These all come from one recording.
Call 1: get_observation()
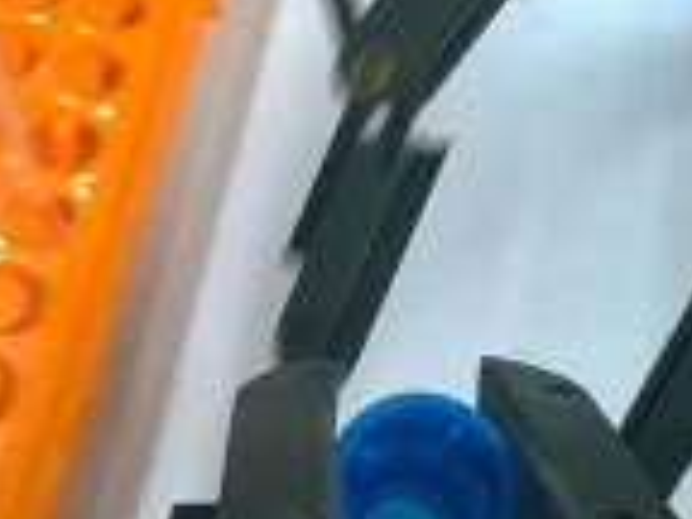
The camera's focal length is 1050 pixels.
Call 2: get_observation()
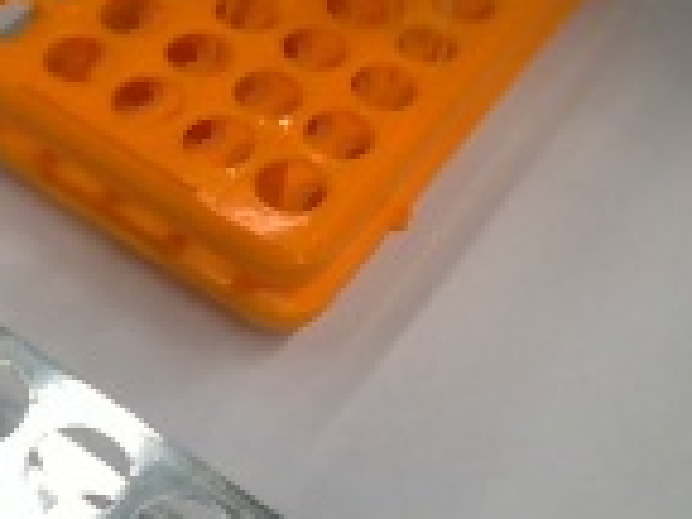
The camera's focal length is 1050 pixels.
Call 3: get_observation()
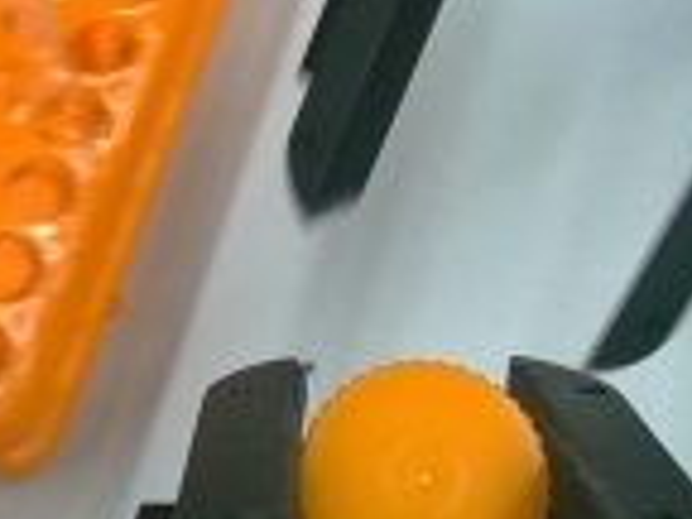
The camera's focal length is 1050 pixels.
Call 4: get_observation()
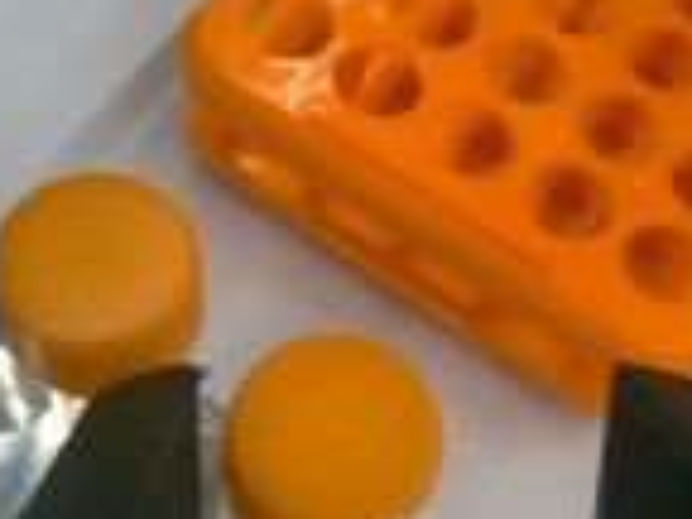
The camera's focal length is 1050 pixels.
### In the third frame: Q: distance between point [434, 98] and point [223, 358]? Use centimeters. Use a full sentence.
From point [434, 98] to point [223, 358] it is 10.9 cm.

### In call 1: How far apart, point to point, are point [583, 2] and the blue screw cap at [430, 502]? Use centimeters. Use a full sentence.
The vector from point [583, 2] to the blue screw cap at [430, 502] has a length of 30.2 cm.

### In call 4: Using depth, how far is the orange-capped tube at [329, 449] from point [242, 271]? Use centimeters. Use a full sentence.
A string stretched from the orange-capped tube at [329, 449] to point [242, 271] would measure 15.4 cm.

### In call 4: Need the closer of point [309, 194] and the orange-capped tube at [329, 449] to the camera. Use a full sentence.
When point [309, 194] and the orange-capped tube at [329, 449] are compared by distance to the camera, the closer is the orange-capped tube at [329, 449].

